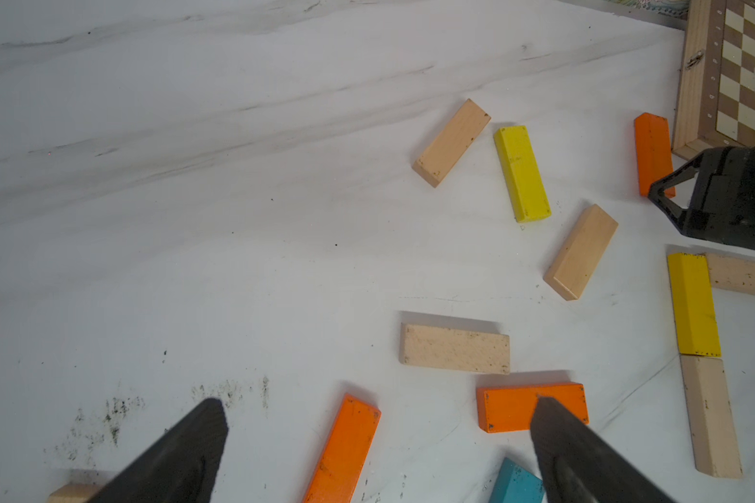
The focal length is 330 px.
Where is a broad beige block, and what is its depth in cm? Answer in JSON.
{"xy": [434, 346], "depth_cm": 25.3}
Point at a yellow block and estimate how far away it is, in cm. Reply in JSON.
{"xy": [511, 140], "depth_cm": 31.4}
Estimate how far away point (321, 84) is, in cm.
30.9
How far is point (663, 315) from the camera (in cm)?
31.3
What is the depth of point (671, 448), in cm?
28.3
